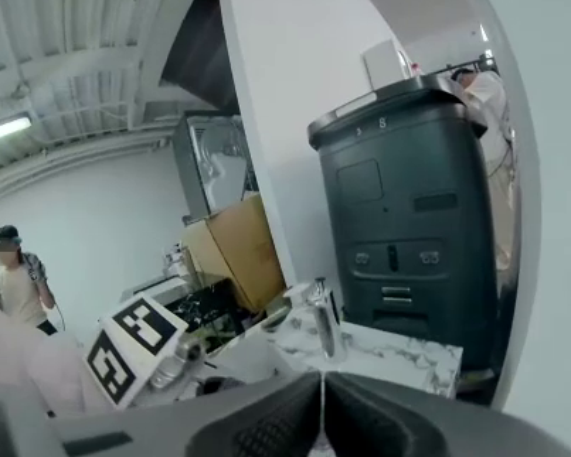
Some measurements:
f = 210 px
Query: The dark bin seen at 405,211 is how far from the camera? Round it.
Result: 0.55m
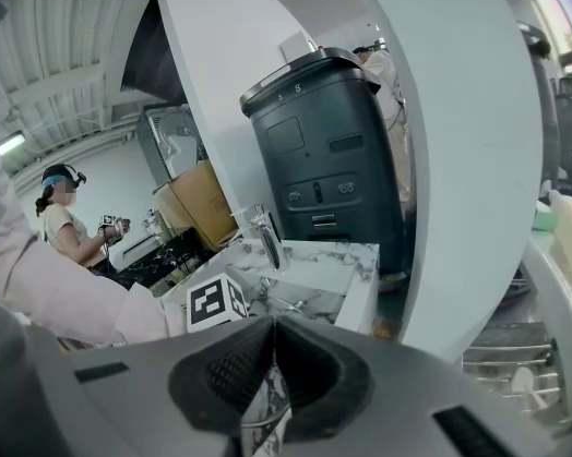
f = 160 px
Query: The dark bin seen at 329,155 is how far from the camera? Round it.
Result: 0.57m
